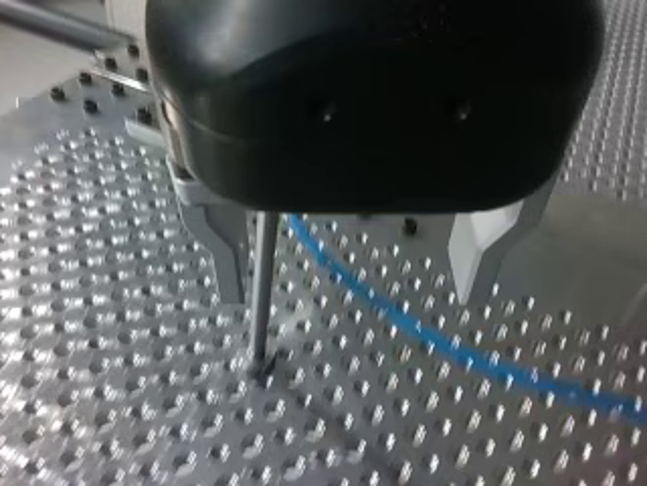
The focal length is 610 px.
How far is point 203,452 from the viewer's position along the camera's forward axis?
0.830 feet

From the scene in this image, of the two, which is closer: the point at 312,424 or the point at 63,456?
the point at 63,456

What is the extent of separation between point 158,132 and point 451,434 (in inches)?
10.79

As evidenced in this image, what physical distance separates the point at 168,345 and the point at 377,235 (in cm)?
14.3

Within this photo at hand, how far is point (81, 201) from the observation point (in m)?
0.362

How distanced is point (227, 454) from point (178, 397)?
0.035 meters

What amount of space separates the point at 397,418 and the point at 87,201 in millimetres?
219

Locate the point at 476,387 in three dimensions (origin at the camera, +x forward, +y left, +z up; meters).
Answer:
(0.294, -0.073, -0.069)

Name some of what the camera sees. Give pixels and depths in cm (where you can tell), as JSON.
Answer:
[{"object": "post", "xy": [259, 294], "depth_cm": 25.8}, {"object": "cable", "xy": [437, 339]}]

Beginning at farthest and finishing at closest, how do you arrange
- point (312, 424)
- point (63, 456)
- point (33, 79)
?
point (33, 79), point (312, 424), point (63, 456)

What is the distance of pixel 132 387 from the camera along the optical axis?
0.272 metres

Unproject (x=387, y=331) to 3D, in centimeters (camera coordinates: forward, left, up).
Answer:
(31.3, -3.3, -4.5)

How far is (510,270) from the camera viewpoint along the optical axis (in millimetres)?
362

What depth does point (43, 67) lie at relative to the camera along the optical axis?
71.48 inches

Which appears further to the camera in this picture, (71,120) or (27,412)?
(71,120)

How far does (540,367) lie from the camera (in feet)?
1.015

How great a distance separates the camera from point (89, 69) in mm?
478

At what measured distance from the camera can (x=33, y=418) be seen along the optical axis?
0.255 metres
